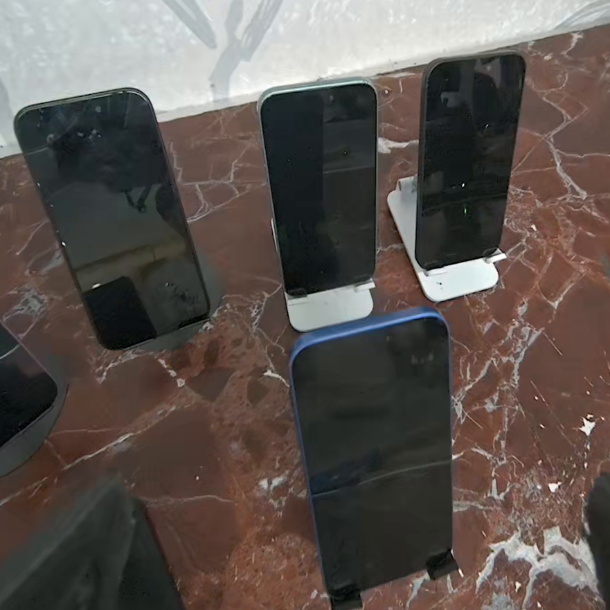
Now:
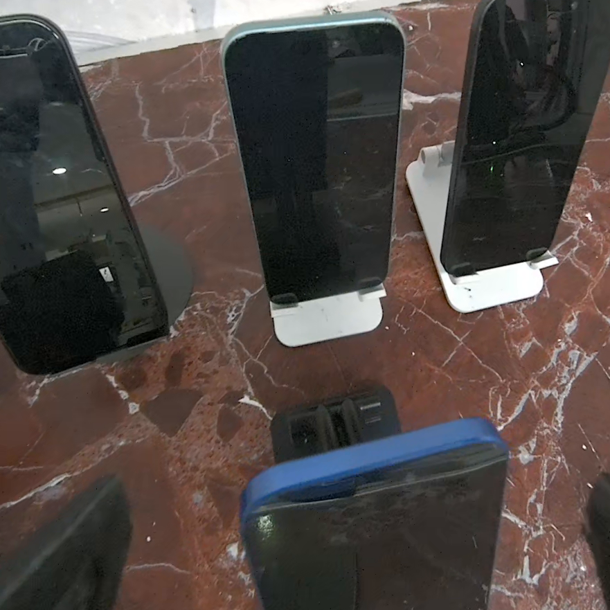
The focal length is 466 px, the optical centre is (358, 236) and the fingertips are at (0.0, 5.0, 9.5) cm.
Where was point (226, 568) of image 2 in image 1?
[259, 496]
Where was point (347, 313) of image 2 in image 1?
[345, 303]
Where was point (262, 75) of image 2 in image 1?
[284, 120]
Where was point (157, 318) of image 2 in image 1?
[202, 305]
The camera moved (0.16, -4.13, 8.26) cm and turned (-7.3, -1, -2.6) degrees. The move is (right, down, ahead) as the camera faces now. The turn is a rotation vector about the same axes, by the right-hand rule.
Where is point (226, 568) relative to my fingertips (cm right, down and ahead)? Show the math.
Match in image 1: (259, 496)
Lens distortion: small
With the camera's turn undone = (259, 496) rotated by (7.3, 1, 2.6) degrees = (263, 418)
Disparity in y = 418 - 568 = -150 px
Pixels from centre = 418 - 236 = 182 px
Depth = (focal length * move down - pixels from centre * move ahead) / disparity = (466 * (-4.13) - 182 * 8.26) / (-150) = (-1924.58 - 1503.32) / (-150) = -3427.9 / (-150) = 22.9 cm
Right of the camera ~ -6.5 cm
Down from the camera ~ 15.3 cm
Offset = (right, down, depth) - fingertips = (-6.5, 15.3, 22.9) - (0.0, 5.0, 9.5) = (-6.5, 10.3, 13.4) cm
Would the fingertips close on that exact spot? no
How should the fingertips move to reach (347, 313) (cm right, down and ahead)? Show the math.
Match in image 1: (345, 303)
Lens distortion: small
With the camera's turn undone = (345, 303) rotated by (7.3, 1, 2.6) degrees = (352, 243)
Disparity in y = 243 - 313 = -70 px
Pixels from centre = 243 - 236 = 7 px
Depth = (focal length * move down - pixels from centre * move ahead) / disparity = (466 * (-4.13) - 7 * 8.26) / (-70) = (-1924.58 - 57.82) / (-70) = -1982.4 / (-70) = 28.3 cm
Right of the camera ~ -0.7 cm
Down from the camera ~ 4.4 cm
Offset = (right, down, depth) - fingertips = (-0.7, 4.4, 28.3) - (0.0, 5.0, 9.5) = (-0.7, -0.6, 18.8) cm
Would the fingertips close on that exact spot? no
